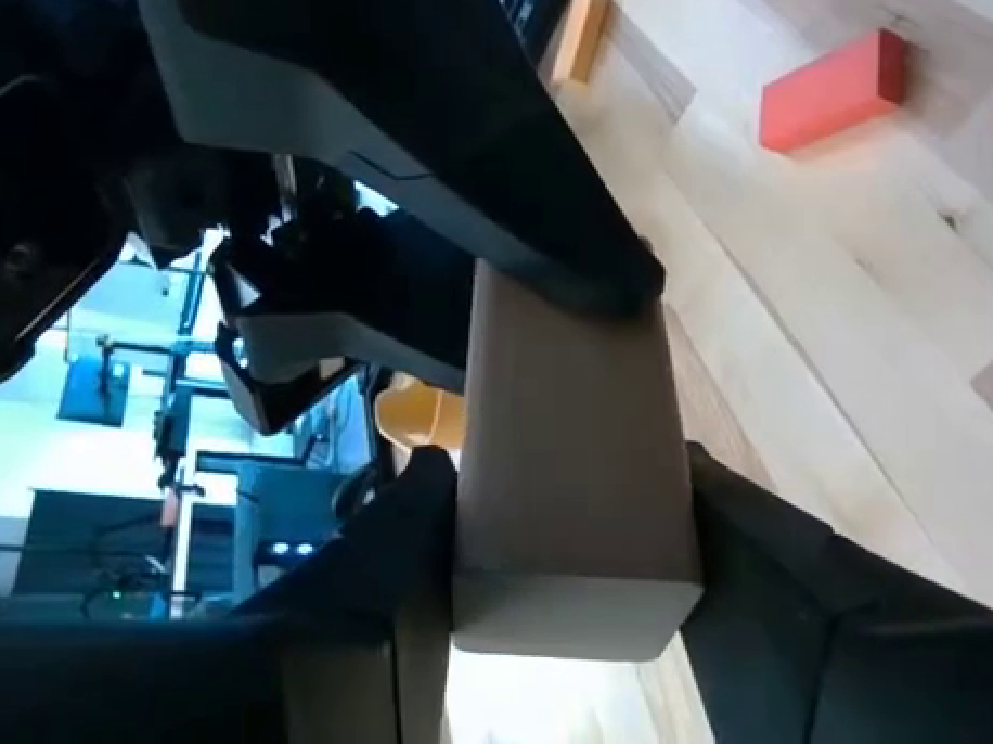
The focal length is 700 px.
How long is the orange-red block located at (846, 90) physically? 6.3 cm
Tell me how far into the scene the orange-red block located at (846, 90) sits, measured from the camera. 28.3 cm
